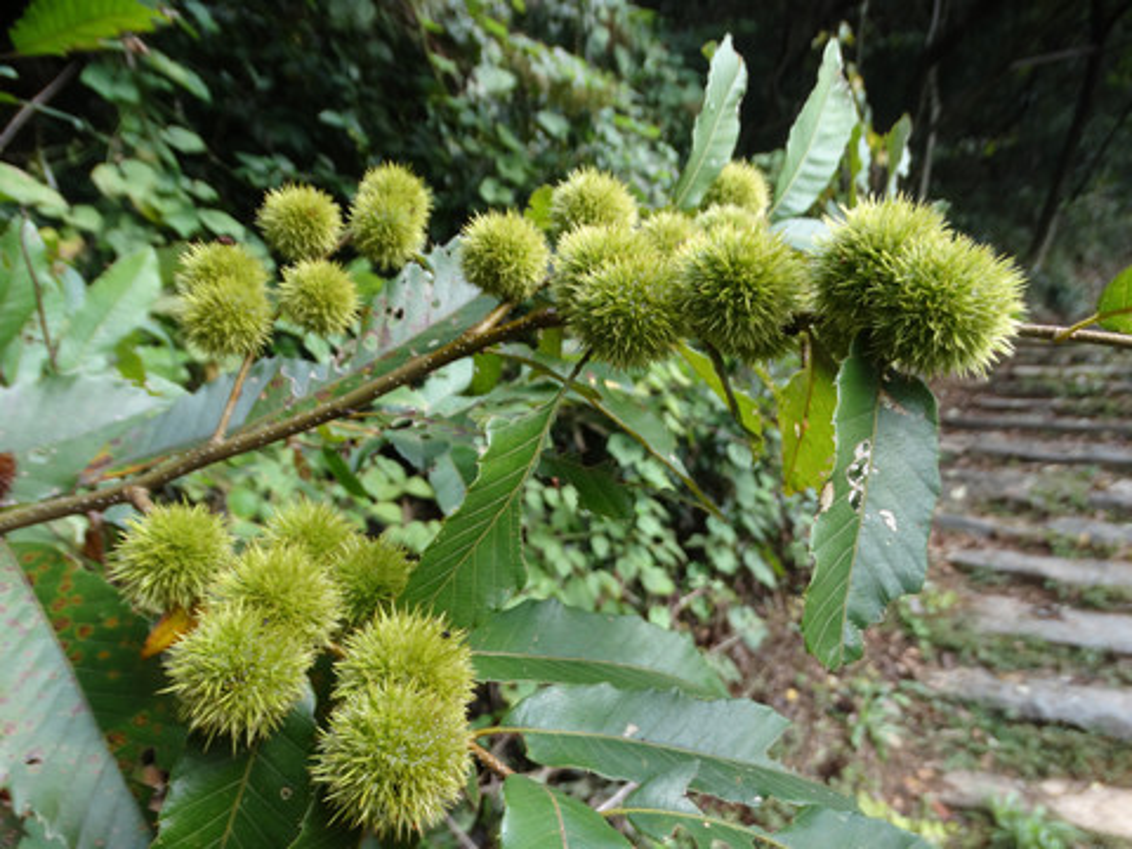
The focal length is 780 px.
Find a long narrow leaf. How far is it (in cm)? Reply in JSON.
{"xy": [871, 508], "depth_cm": 22.5}
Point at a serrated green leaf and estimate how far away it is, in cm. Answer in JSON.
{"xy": [666, 741], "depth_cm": 27.6}
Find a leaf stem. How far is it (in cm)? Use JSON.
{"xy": [232, 399], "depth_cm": 30.1}
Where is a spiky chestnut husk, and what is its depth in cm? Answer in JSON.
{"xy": [392, 760], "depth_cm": 22.4}
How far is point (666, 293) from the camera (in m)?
0.274
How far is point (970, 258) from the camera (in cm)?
23.3
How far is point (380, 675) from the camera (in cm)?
24.5
